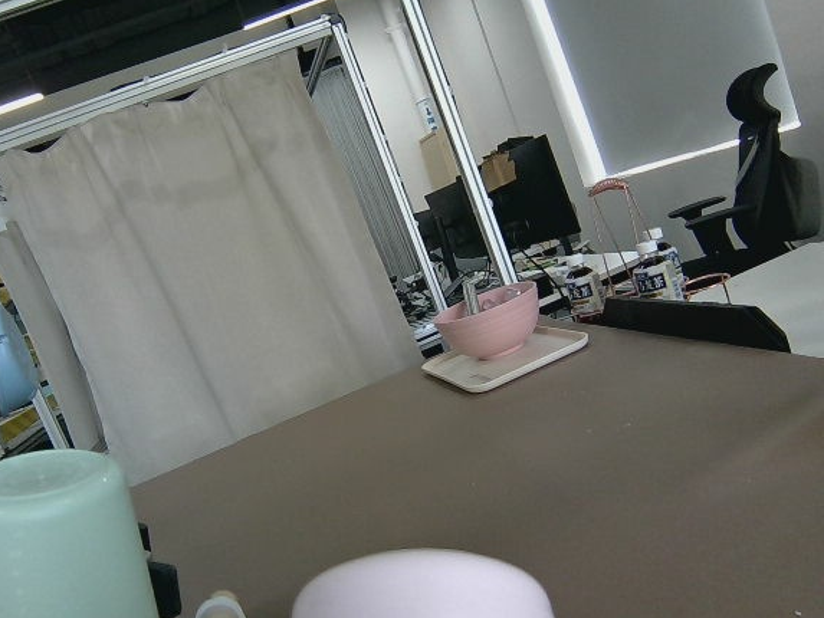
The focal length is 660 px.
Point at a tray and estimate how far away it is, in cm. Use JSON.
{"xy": [547, 344], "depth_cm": 114.1}
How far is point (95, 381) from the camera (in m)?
1.85
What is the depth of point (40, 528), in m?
0.24
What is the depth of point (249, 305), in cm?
189.8
